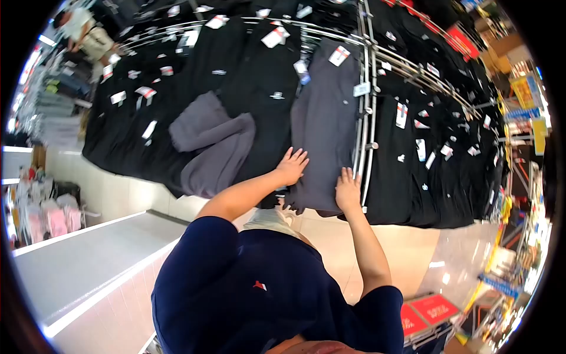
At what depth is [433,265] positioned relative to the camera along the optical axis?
141.2 cm

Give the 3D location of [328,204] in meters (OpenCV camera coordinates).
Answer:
(0.170, 0.097, 0.627)

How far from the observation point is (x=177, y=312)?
0.138 m

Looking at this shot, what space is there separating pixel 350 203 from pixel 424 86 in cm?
73.3

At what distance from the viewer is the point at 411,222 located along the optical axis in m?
0.614

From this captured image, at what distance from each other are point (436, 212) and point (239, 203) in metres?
0.862

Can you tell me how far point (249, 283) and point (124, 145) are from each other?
76.8cm

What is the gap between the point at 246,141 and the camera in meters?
0.641

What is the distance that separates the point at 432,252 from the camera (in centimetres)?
141.1

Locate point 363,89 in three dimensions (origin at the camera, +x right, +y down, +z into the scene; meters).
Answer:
(0.331, -0.350, 0.605)

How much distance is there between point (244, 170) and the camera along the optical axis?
0.596m

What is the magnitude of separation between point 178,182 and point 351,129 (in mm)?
692

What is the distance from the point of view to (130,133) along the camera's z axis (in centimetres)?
57.7

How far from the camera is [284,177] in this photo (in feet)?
1.785

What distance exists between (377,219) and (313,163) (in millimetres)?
327

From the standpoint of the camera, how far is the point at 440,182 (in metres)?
0.629

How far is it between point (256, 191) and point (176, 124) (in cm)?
43.7

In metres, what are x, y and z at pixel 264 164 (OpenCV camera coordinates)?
(-0.053, -0.042, 0.608)
